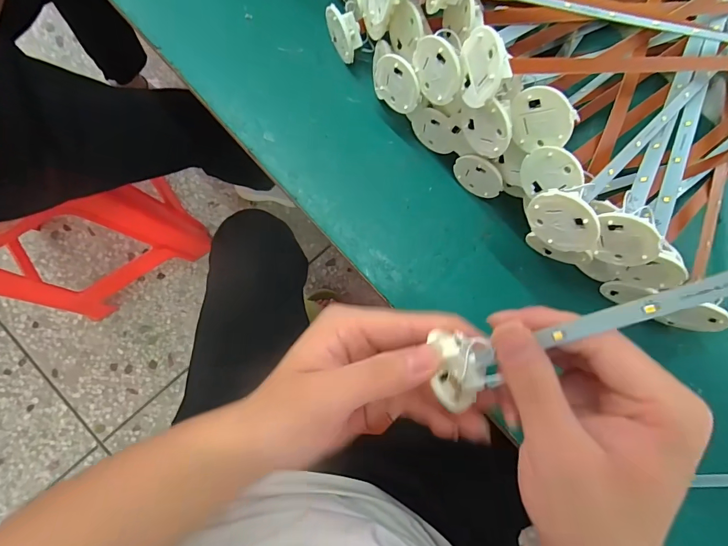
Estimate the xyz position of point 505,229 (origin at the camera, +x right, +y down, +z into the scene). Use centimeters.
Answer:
(11.1, -3.4, 29.7)

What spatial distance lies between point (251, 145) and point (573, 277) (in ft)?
0.88

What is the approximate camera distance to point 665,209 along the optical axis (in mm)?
241

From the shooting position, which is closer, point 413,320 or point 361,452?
point 413,320

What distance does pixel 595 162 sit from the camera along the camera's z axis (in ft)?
0.80

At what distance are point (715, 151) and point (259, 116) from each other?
349 mm

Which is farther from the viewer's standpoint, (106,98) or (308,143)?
(106,98)

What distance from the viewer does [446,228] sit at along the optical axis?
11.68 inches

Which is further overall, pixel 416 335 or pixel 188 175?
pixel 188 175

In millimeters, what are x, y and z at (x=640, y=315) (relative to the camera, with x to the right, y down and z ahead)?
(103, 16, 141)

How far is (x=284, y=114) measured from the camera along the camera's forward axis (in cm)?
30.5

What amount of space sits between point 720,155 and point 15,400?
1390mm

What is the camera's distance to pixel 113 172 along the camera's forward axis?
566 mm

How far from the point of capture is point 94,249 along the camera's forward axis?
3.376 ft

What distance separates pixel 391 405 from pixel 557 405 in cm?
10.3

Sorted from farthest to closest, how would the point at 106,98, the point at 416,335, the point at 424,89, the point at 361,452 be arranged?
1. the point at 361,452
2. the point at 106,98
3. the point at 424,89
4. the point at 416,335

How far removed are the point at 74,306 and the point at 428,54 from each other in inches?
37.25

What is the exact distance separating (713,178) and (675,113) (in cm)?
7.4

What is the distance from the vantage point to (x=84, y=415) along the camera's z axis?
0.97 metres

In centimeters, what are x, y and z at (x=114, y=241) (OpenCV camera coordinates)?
(-67.1, -8.4, 102.9)

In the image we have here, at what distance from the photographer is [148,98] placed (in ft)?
1.89

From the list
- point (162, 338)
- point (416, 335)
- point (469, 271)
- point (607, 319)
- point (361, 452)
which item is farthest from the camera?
point (162, 338)

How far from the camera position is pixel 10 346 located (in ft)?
3.24
